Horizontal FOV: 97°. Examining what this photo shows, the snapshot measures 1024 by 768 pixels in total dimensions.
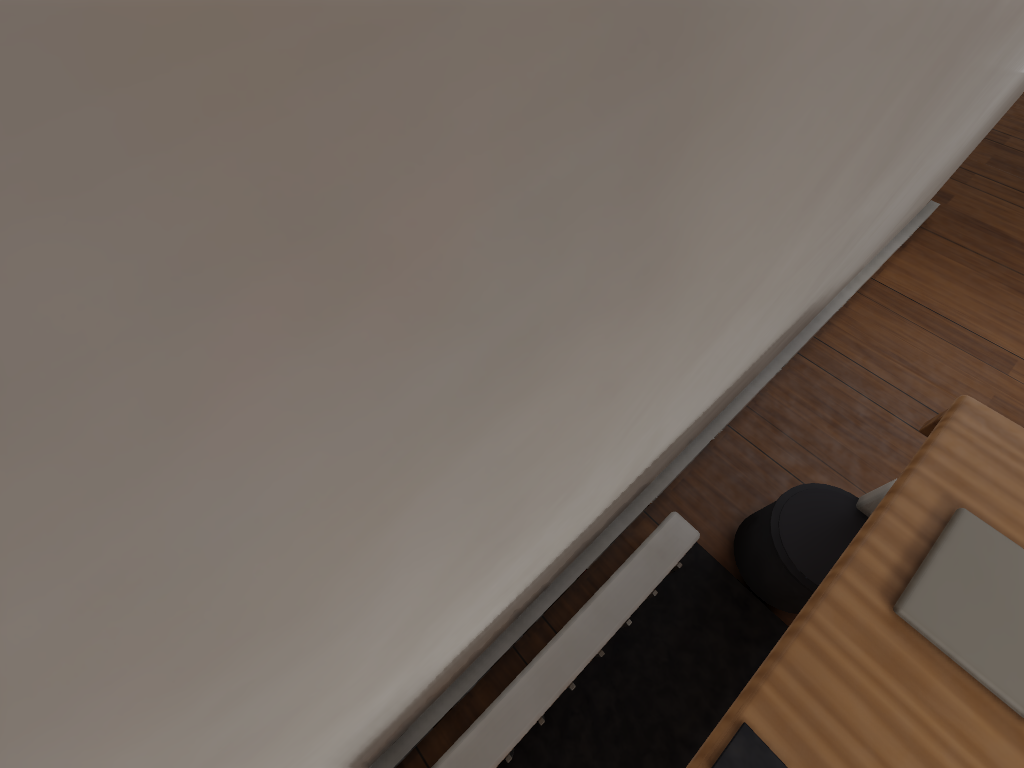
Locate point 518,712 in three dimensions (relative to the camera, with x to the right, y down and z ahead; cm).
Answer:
(1.7, 87.2, 120.4)

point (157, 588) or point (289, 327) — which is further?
point (157, 588)

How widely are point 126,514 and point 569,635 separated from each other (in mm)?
1355

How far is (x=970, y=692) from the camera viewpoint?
0.769 meters

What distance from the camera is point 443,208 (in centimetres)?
16.0

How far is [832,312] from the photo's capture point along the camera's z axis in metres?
2.002

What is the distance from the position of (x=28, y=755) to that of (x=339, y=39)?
0.311 meters

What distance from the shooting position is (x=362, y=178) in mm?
132

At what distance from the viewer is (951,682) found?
0.777 meters

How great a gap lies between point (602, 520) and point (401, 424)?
1.216 meters

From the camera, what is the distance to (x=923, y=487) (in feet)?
3.114

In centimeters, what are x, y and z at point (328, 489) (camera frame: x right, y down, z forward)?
(-9.1, 5.2, 22.5)

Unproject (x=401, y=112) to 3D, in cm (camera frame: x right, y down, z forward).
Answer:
(-3.1, -7.6, 12.7)

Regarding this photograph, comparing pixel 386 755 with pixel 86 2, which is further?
pixel 386 755

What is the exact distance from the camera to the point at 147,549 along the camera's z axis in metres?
0.168

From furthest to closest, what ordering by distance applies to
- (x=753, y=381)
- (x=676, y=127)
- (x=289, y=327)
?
(x=753, y=381), (x=676, y=127), (x=289, y=327)

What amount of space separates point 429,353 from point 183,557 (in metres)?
0.130

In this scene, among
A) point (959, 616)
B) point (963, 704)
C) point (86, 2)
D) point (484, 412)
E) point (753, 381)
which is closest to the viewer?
point (86, 2)

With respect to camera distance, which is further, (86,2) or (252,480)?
(252,480)

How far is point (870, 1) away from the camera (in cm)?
29.2

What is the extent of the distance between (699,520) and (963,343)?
1507 millimetres

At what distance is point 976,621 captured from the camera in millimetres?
804

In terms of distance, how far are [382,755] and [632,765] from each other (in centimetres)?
71.1
